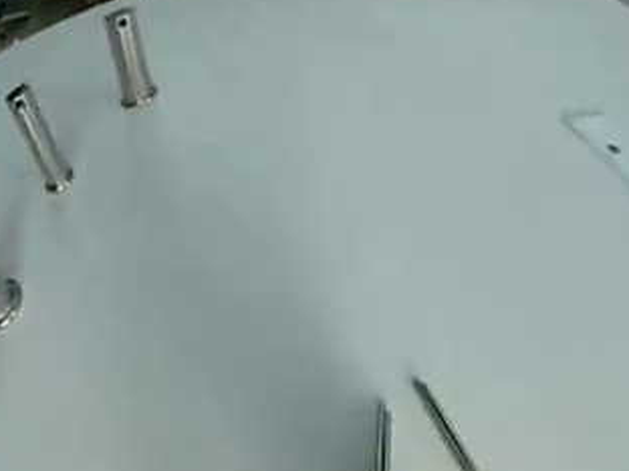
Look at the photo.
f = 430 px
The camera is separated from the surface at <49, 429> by 4.9 inches.
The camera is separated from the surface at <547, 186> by 8.0 inches.
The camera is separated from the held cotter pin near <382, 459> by 4.6 inches.
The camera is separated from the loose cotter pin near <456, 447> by 4.7 inches.
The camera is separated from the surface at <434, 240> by 6.9 inches.
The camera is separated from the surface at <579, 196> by 7.9 inches.
